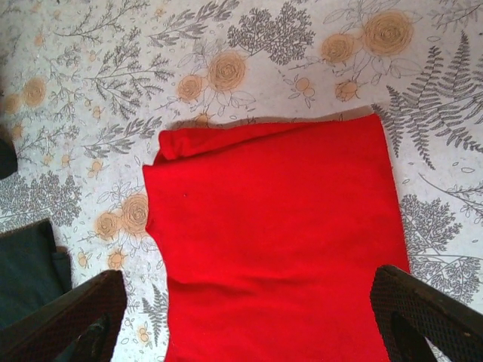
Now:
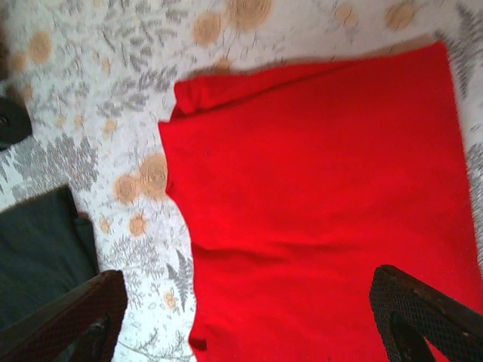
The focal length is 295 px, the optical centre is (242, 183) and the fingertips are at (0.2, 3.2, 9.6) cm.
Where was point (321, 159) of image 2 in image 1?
[284, 204]
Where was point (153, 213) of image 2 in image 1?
[132, 249]
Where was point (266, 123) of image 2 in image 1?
[238, 171]
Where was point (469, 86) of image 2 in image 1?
[400, 147]
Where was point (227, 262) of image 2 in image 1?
[200, 295]
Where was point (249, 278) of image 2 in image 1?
[220, 310]
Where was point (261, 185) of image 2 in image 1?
[233, 225]
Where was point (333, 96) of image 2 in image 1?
[295, 151]
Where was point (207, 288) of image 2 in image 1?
[181, 320]
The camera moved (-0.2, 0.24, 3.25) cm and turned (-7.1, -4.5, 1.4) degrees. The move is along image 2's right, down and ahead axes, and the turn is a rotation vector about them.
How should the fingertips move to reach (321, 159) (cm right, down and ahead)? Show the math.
Match in image 1: (284, 204)
Lens distortion: small
Without the rotation = (284, 204) rotated by (7.1, 4.5, -1.4) degrees = (308, 166)
Disparity in x = 308 − 321 = -13 px
Pixels from centre = 308 − 242 = 66 px
Depth = (focal length × move right − pixels from centre × move ahead) ÷ disparity = (295 × (-0.2) − 66 × 3.25) ÷ (-13) = (-59 − 214.5) ÷ (-13) = -273.5 ÷ (-13) = 21.0 cm
Right of the camera = (x − centre x) × depth ÷ focal length = (321 − 242) × 21.0 ÷ 295 = 5.6 cm
Down from the camera = (y − centre y) × depth ÷ focal length = (159 − 183) × 21.0 ÷ 295 = -1.7 cm
From the fingertips = (right, down, depth) − fingertips = (5.6, -1.7, 21.0) − (0.2, 3.2, 9.6) = (5.4, -4.9, 11.4) cm
Between the fingers? no
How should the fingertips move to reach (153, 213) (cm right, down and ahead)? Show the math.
Match in image 1: (132, 249)
Lens distortion: small
Without the rotation = (132, 249) rotated by (7.1, 4.5, -1.4) degrees = (161, 213)
Disparity in x = 161 − 153 = 8 px, too small to triangulate
Depth ≈ 28.9 cm
Right of the camera = (x − centre x) × depth ÷ focal length = (153 − 242) × 28.9 ÷ 295 = -8.7 cm
Down from the camera = (y − centre y) × depth ÷ focal length = (213 − 183) × 28.9 ÷ 295 = 2.9 cm
From the fingertips = (right, down, depth) − fingertips = (-8.7, 2.9, 28.9) − (0.2, 3.2, 9.6) = (-8.9, -0.3, 19.3) cm
Between the fingers? no
